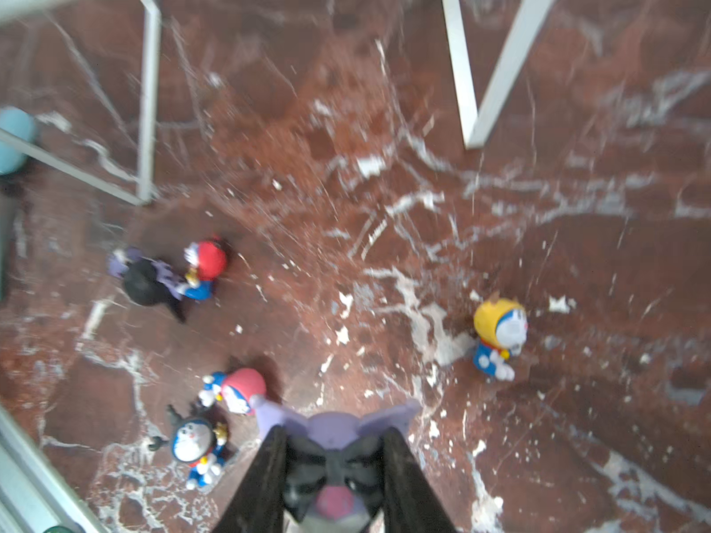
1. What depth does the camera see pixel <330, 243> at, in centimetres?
approx. 23.3cm
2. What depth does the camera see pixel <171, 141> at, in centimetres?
approx. 27.0cm
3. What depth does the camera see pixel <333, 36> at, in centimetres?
approx. 26.4cm
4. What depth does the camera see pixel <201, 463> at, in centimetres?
approx. 19.9cm
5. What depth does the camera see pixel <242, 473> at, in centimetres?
approx. 21.2cm
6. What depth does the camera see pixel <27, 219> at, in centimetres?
approx. 27.9cm
